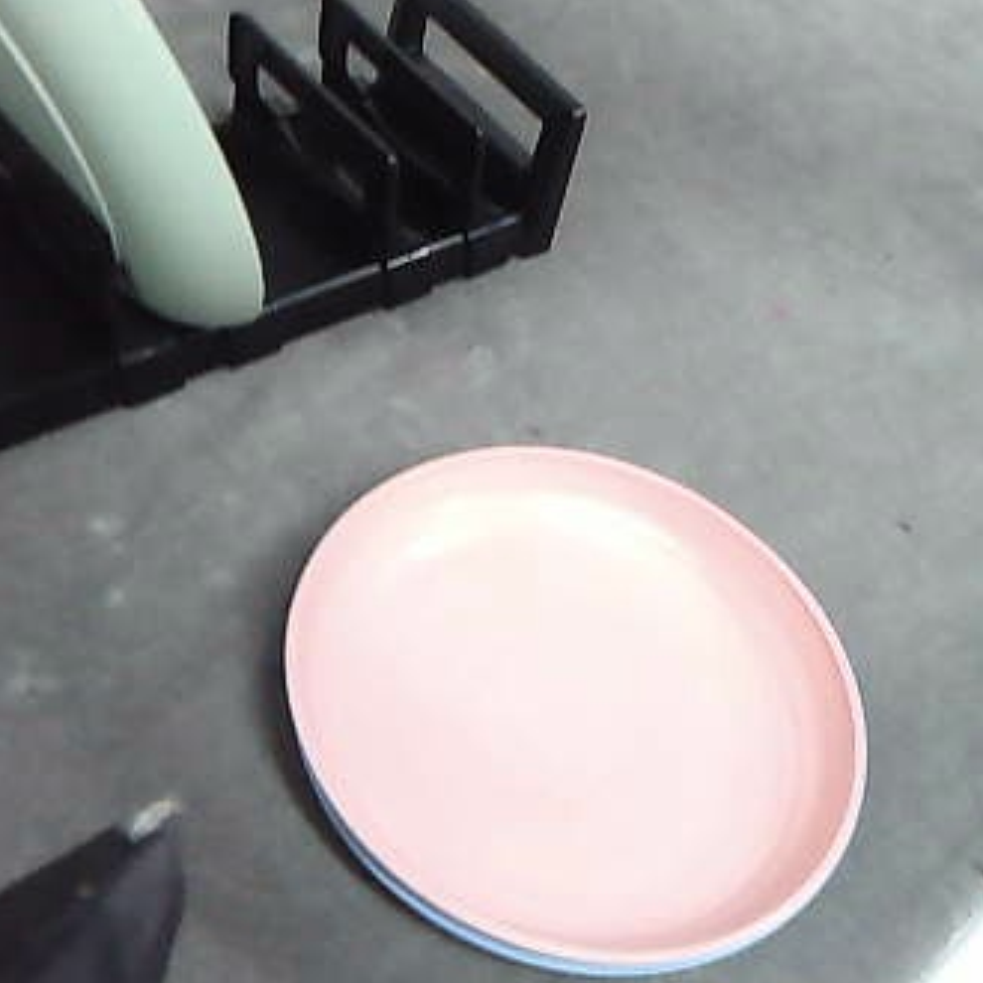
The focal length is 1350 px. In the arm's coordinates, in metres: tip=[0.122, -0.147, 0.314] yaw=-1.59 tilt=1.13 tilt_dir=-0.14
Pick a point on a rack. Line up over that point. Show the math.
Rack: at (129, 275)
Spot straight below the gripper: below the picture
Error right in the picture ≈ -0.135 m
Error up in the picture ≈ 0.320 m
Picture right, in the arm's axes = (cos(yaw), sin(yaw)) = (cos(-1.59), sin(-1.59)) = (-0.019, -1.000)
Picture up, in the arm's axes = (-sin(yaw), cos(yaw)) = (1.000, -0.019)
Move = error right · picture right + error up · picture up = -0.135 · (-0.019, -1.000) + 0.320 · (1.000, -0.019) = (0.323, 0.129) m
Target = tip + move = (0.122, -0.147) + (0.323, 0.129) = (0.445, -0.018) m
Distance to move = √(0.323² + 0.129²) = 0.348 m
Lined up already (within 0.02 m)? 0.348 ≥ 0.02, so no
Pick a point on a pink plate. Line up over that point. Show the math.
Pink plate: at (576, 707)
Spot straight below the gripper: below the picture
Error right in the picture ≈ 0.041 m
Error up in the picture ≈ 0.217 m
Picture right, in the arm's axes = (cos(yaw), sin(yaw)) = (cos(-1.59), sin(-1.59)) = (-0.019, -1.000)
Picture up, in the arm's axes = (-sin(yaw), cos(yaw)) = (1.000, -0.019)
Move = error right · picture right + error up · picture up = 0.041 · (-0.019, -1.000) + 0.217 · (1.000, -0.019) = (0.216, -0.045) m
Target = tip + move = (0.122, -0.147) + (0.216, -0.045) = (0.338, -0.192) m
Distance to move = √(0.216² + (-0.045)²) = 0.221 m
Lined up already (within 0.02 m)? 0.221 ≥ 0.02, so no
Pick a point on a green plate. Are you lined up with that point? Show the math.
Green plate: at (70, 67)
Spot straight below the gripper: below the picture
Error right in the picture ≈ -0.140 m
Error up in the picture ≈ 0.288 m
Picture right, in the arm's axes = (cos(yaw), sin(yaw)) = (cos(-1.59), sin(-1.59)) = (-0.019, -1.000)
Picture up, in the arm's axes = (-sin(yaw), cos(yaw)) = (1.000, -0.019)
Move = error right · picture right + error up · picture up = -0.140 · (-0.019, -1.000) + 0.288 · (1.000, -0.019) = (0.291, 0.135) m
Target = tip + move = (0.122, -0.147) + (0.291, 0.135) = (0.413, -0.012) m
Distance to move = √(0.291² + 0.135²) = 0.321 m
Lined up (within 0.02 m)? 0.321 ≥ 0.02, so no
